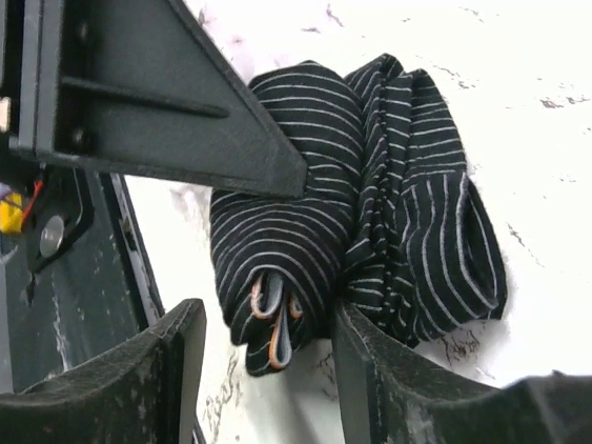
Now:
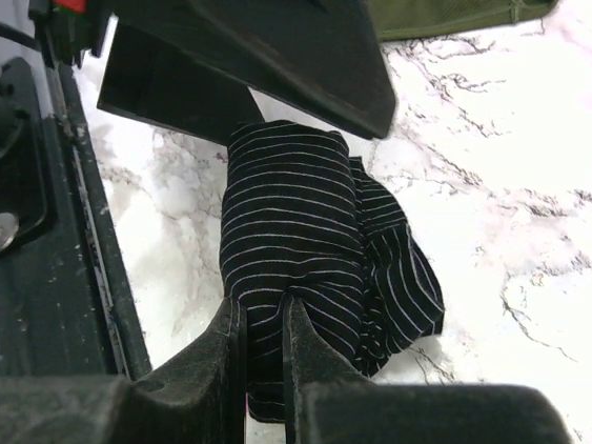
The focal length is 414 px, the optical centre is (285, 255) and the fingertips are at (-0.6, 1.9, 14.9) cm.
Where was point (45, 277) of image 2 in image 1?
[91, 268]
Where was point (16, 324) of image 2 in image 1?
[76, 314]
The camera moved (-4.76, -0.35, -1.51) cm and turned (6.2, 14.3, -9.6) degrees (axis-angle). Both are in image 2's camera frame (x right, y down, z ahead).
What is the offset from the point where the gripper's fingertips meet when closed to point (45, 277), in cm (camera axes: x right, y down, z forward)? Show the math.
Match in image 1: (91, 268)
Lens distortion: small
Without the rotation = (91, 268) rotated by (-6.2, -14.3, 9.6) degrees = (-60, 271)
Disparity in x = -60 - 45 = -105 px
Pixels from centre = -60 - 285 = -345 px
Depth = (focal length * move right - pixels from centre * move ahead) / disparity = (414 * (-4.76) - (-345) * (-1.51)) / (-105) = (-1970.64 - 520.95) / (-105) = -2491.59 / (-105) = 23.7 cm
Right of the camera: about -13.9 cm
Down from the camera: about 1.3 cm
From the fingertips = (right, down, depth) - fingertips = (-13.9, 1.3, 23.7) - (-0.6, 1.9, 14.9) = (-13.3, -0.6, 8.8) cm
Is that point where the fingertips would close? no
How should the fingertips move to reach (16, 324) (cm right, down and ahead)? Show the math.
Match in image 1: (76, 314)
Lens distortion: small
Without the rotation = (76, 314) rotated by (-6.2, -14.3, 9.6) degrees = (-95, 323)
Disparity in x = -95 - 16 = -111 px
Pixels from centre = -95 - 285 = -380 px
Depth = (focal length * move right - pixels from centre * move ahead) / disparity = (414 * (-4.76) - (-380) * (-1.51)) / (-111) = (-1970.64 - 573.8) / (-111) = -2544.44 / (-111) = 22.9 cm
Right of the camera: about -15.1 cm
Down from the camera: about 3.9 cm
From the fingertips = (right, down, depth) - fingertips = (-15.1, 3.9, 22.9) - (-0.6, 1.9, 14.9) = (-14.5, 2.0, 8.0) cm
Is that point where the fingertips would close? no
